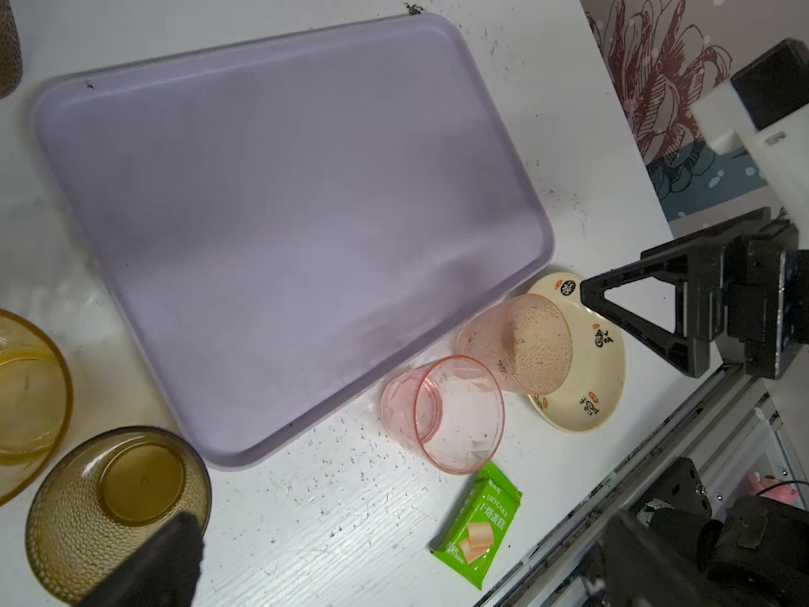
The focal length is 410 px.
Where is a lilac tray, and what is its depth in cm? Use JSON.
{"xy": [294, 183], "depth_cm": 33.7}
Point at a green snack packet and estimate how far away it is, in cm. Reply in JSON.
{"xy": [469, 545], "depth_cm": 33.4}
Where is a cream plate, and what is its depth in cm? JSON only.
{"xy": [583, 402], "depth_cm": 42.8}
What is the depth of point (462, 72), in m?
0.439
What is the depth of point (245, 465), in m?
0.278
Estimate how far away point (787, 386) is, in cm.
56.4
